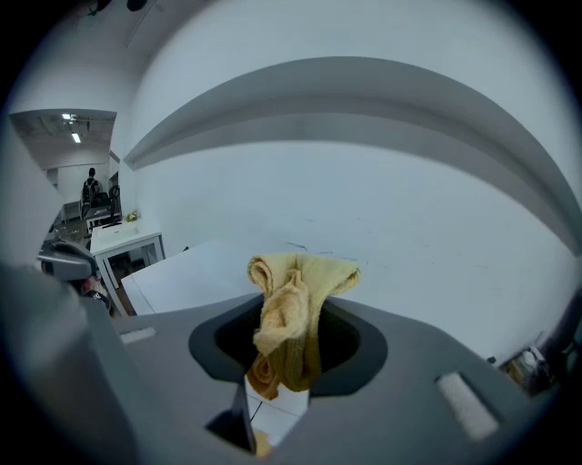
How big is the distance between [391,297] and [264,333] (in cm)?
50.4

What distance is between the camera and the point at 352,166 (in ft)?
1.18

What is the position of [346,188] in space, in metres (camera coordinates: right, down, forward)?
(0.163, -0.118, 0.379)

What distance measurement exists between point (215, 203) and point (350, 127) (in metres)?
0.61

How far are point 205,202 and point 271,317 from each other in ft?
2.27

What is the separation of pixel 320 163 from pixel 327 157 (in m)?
0.03

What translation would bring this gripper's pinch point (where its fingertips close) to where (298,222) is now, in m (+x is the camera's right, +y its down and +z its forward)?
(0.031, -0.072, 0.346)

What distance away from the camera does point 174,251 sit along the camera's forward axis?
85.1cm

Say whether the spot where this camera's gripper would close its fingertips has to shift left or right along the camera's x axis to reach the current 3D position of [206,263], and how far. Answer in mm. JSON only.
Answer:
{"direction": "left", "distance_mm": 197}

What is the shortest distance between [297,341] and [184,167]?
93.1 cm

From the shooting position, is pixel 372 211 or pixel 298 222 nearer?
pixel 372 211

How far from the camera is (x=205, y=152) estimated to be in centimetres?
54.7

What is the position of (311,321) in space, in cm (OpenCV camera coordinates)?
(1.4, 6.4, 8.3)

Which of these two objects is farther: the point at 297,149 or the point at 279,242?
the point at 279,242

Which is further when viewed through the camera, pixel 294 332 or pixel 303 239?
pixel 303 239

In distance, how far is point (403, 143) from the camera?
29.1 cm

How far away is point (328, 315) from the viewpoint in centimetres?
7.8

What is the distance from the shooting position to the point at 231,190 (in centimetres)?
52.8

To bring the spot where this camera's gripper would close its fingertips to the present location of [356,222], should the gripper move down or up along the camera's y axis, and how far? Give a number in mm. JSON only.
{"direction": "up", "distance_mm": 70}

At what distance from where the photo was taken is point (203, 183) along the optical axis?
0.59m

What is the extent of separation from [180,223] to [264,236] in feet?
2.12

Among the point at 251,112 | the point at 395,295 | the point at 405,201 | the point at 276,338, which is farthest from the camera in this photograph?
the point at 251,112

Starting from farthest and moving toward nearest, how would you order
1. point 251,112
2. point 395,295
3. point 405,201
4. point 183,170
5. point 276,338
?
point 183,170
point 251,112
point 395,295
point 405,201
point 276,338

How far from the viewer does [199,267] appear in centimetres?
27.5

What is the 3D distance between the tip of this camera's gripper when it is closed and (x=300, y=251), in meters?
0.37

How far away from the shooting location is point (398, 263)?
0.36 m

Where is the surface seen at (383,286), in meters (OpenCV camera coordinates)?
(0.306, 0.194, 0.388)
